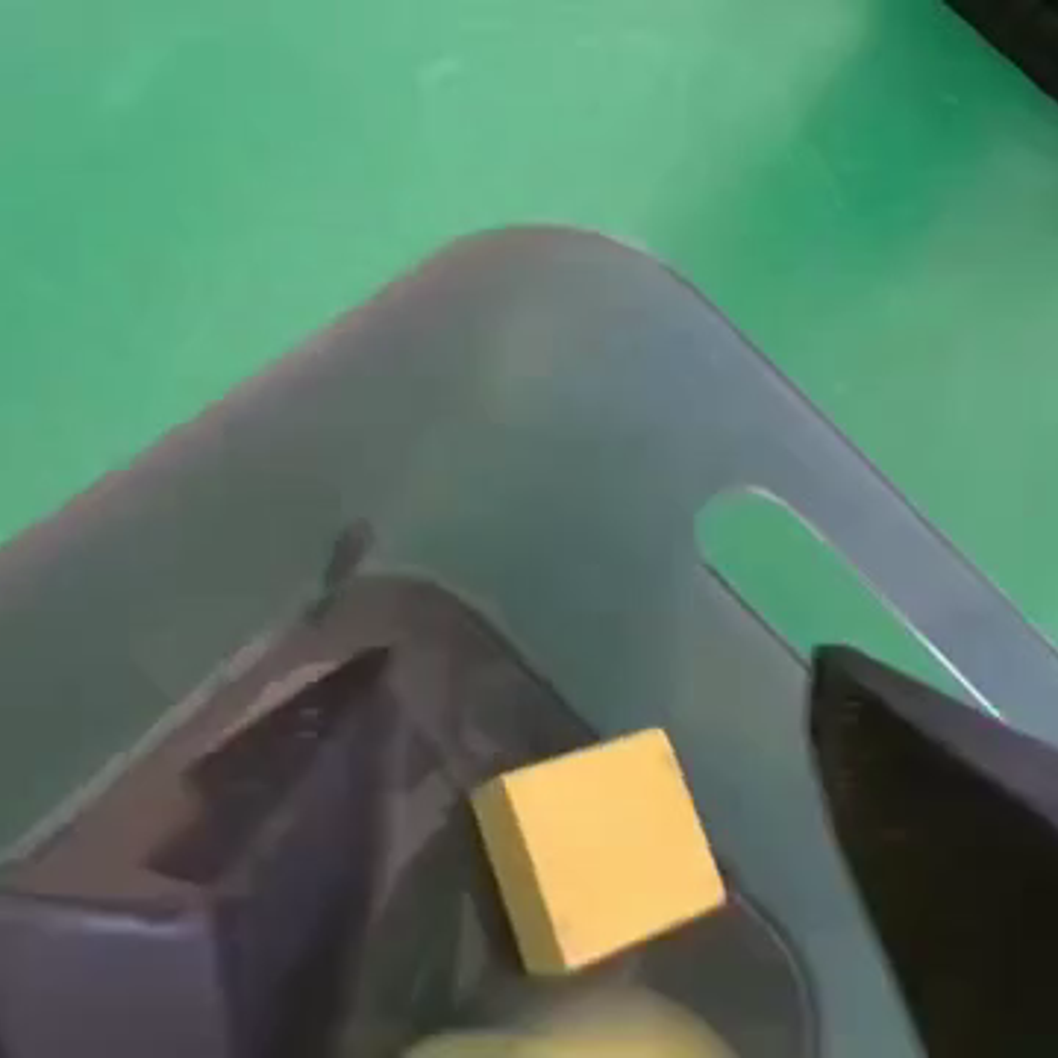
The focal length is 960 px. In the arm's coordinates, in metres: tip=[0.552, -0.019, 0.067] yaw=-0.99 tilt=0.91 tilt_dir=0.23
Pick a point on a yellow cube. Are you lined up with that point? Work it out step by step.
Yellow cube: pixel (595, 856)
Going straight down, the gripper lands at: (428, 811)
Error right in the picture ~ 0.015 m
Error up in the picture ~ -0.011 m
Picture right, in the arm's axes = (cos(yaw), sin(yaw)) = (cos(-0.99), sin(-0.99)) = (0.549, -0.836)
Picture up, in the arm's axes = (-sin(yaw), cos(yaw)) = (0.836, 0.549)
Move = error right * picture right + error up * picture up = 0.015 * (0.549, -0.836) + (-0.011) * (0.836, 0.549) = (-0.001, -0.019) m
New position = tip + move = (0.552, -0.019) + (-0.001, -0.019) = (0.551, -0.038) m
Distance to move = sqrt((-0.001)**2 + (-0.019)**2) = 0.019 m
Lined up (within 0.02 m)? 0.019 < 0.02, so yes
